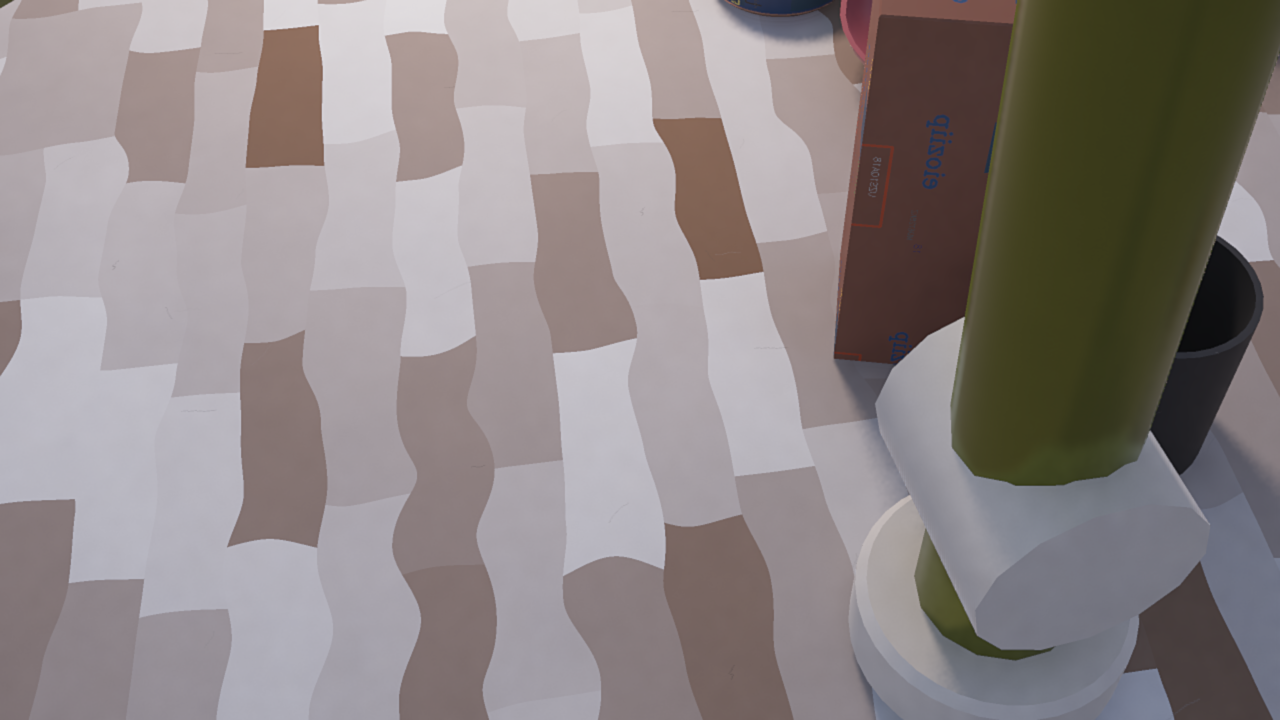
deeper of the point at column 784, row 275 and the box located at column 918, row 171	point at column 784, row 275
straight-line distance the point at column 558, row 659 to the box located at column 918, row 171 (mm)	242
the point at column 1089, row 668 depth value (mm)	532
